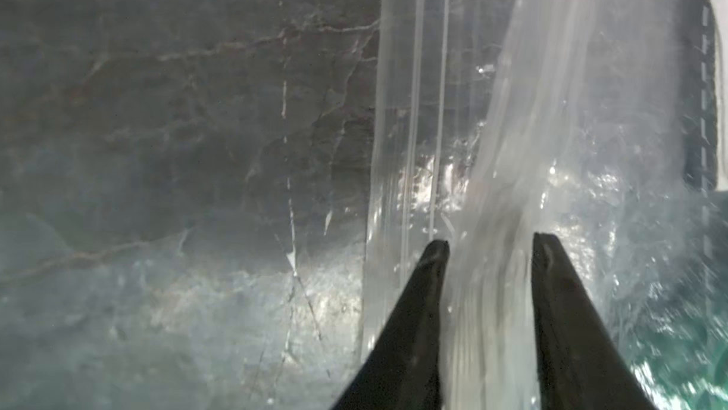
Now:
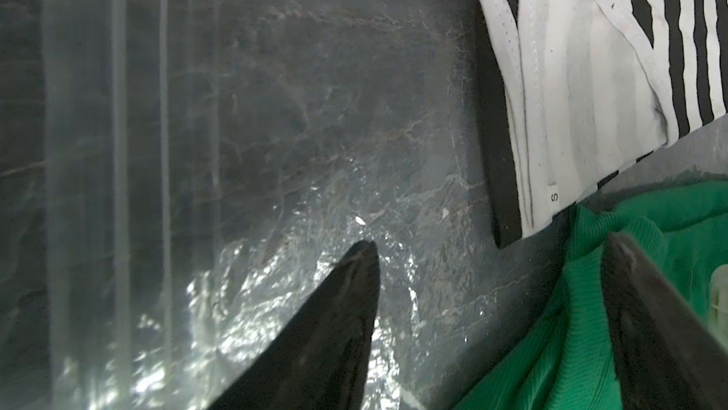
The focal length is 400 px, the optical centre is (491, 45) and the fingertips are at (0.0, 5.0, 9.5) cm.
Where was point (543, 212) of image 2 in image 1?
out of view
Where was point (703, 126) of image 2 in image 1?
out of view
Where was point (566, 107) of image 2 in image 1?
out of view
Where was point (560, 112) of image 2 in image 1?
out of view
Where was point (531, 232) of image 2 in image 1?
out of view
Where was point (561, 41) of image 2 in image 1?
out of view
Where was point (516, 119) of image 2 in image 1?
[725, 63]
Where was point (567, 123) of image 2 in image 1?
out of view
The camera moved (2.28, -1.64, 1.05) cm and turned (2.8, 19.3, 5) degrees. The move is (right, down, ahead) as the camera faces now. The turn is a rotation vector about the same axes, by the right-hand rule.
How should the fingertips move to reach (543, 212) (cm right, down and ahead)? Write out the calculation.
In image 1: out of view, so can't triangulate
Depth by eye ≈ 16.2 cm
Right of the camera ≈ 2.1 cm
Down from the camera ≈ 6.3 cm
Offset = (right, down, depth) - fingertips = (2.1, 6.3, 16.2) - (0.0, 5.0, 9.5) = (2.1, 1.3, 6.7) cm
Would the fingertips close on that exact spot? no
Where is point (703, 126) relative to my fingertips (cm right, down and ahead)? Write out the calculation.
In image 1: out of view, so can't triangulate
Depth by eye ≈ 27.7 cm
Right of the camera ≈ 14.7 cm
Down from the camera ≈ 5.3 cm
Offset = (right, down, depth) - fingertips = (14.7, 5.3, 27.7) - (0.0, 5.0, 9.5) = (14.7, 0.3, 18.2) cm
Would the fingertips close on that exact spot? no
